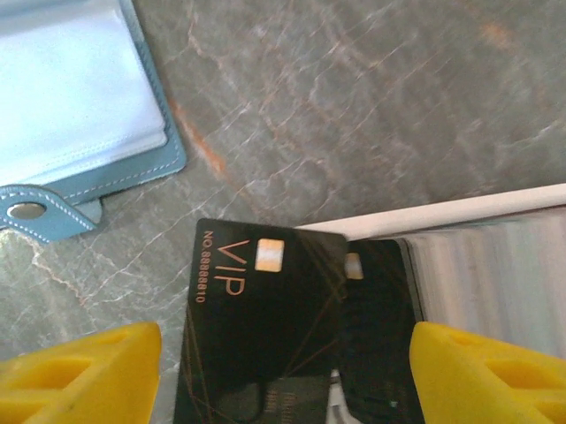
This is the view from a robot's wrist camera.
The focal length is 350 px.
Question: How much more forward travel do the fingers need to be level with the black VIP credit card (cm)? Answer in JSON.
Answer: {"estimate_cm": 2.6}

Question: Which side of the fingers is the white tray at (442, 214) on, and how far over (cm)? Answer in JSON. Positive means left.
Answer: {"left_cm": -6.0}

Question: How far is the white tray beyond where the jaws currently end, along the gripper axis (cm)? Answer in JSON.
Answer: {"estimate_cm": 5.1}

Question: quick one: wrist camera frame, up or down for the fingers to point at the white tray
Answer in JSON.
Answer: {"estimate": "up"}

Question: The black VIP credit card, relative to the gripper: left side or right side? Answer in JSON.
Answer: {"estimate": "left"}

